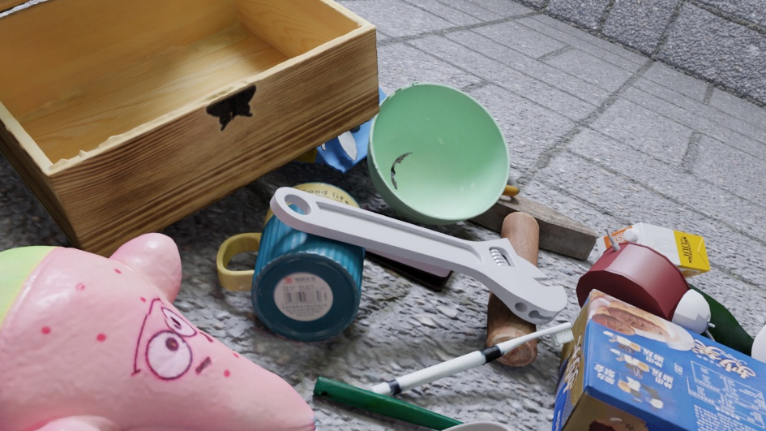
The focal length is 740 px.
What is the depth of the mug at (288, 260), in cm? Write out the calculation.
Opposite edges: (301, 183), (301, 341)
Actual span ≈ 12.1 cm
Span in the image = 341 − 183 = 158 px
Distance from the camera = focal length × actual span ÷ span in the image = 740 × 12.1 ÷ 158 = 56.7 cm
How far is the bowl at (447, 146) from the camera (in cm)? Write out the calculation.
Opposite edges: (367, 158), (509, 158)
Actual span ≈ 14.6 cm
Span in the image = 509 − 367 = 142 px
Distance from the camera = focal length × actual span ÷ span in the image = 740 × 14.6 ÷ 142 = 76.1 cm
